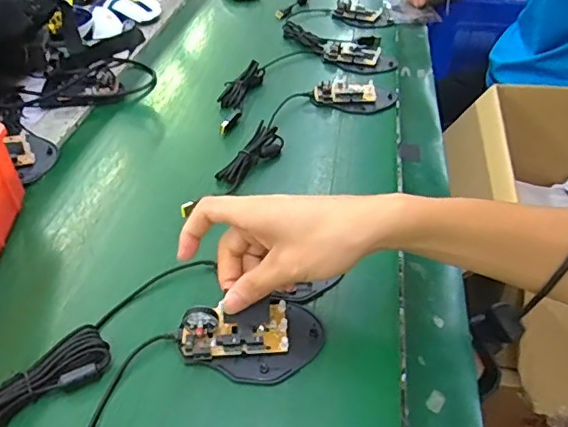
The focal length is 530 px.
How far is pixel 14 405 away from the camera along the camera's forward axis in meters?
0.360

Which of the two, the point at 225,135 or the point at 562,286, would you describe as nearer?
the point at 562,286

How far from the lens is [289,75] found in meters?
0.749

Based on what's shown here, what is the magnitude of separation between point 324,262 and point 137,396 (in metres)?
0.163

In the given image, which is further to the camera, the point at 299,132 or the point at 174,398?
the point at 299,132

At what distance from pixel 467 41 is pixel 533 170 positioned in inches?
41.06

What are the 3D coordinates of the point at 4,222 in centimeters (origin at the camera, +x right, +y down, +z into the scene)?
(-25.9, 0.9, 49.1)

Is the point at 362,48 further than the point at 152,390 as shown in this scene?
Yes

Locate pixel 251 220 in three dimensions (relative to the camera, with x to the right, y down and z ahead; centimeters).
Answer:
(-2.2, 0.5, 36.8)

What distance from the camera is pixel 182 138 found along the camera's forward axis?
62.4 cm

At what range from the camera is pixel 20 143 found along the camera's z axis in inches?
23.25

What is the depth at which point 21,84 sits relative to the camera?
0.722m

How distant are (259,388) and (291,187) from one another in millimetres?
241

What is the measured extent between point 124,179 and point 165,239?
0.095 m

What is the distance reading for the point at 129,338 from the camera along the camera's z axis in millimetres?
419

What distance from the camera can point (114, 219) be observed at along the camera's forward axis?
1.717 feet

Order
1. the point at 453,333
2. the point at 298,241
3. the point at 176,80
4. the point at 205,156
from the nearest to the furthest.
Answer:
the point at 298,241, the point at 453,333, the point at 205,156, the point at 176,80

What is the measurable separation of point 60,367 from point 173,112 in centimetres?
38.6

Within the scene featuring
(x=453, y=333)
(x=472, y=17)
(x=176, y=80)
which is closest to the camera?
(x=453, y=333)

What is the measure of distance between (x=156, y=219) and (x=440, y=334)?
0.297 metres

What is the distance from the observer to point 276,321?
40.8 centimetres

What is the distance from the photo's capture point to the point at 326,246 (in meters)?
0.356

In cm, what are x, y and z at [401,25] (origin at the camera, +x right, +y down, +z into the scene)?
(19.7, -31.5, 88.9)
